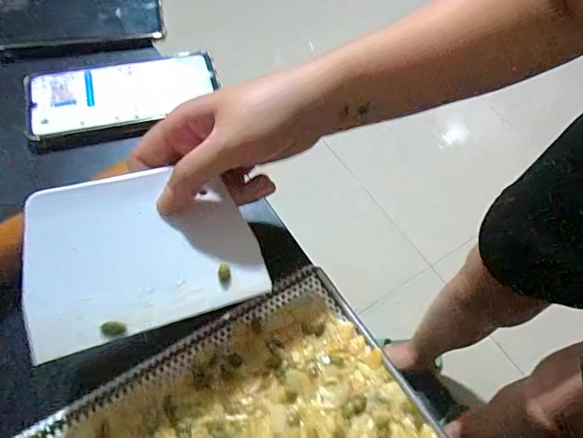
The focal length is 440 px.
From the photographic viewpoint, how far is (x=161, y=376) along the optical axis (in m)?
0.290

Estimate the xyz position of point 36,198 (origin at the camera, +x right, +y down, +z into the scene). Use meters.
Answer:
(-0.143, -0.011, 0.250)

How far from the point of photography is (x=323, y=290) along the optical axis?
0.329 metres

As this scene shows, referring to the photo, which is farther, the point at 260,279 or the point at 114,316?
the point at 260,279

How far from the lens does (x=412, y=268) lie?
47.32 inches

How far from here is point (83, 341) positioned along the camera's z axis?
23.8 centimetres

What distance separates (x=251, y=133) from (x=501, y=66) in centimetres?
20.0

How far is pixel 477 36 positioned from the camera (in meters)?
0.301

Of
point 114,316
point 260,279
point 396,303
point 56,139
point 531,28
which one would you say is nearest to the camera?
point 114,316

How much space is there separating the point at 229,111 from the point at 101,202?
92mm

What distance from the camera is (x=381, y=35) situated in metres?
0.292

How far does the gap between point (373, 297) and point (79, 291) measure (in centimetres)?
98.1

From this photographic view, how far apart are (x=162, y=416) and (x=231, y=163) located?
6.32 inches

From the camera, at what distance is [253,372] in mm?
292

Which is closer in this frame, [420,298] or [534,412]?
[534,412]

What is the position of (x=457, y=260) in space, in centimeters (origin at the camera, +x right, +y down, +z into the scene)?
(46.2, 11.4, 122.7)

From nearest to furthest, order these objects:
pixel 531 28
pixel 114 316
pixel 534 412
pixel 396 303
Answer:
pixel 114 316
pixel 531 28
pixel 534 412
pixel 396 303

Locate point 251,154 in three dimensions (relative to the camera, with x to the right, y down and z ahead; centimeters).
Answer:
(-2.4, -3.8, 26.0)

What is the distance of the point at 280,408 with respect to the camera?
281mm

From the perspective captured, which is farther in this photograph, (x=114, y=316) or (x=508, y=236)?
(x=508, y=236)

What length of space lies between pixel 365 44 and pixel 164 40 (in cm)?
25.1

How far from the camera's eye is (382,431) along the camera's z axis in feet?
0.912

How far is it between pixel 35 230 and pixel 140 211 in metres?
0.056
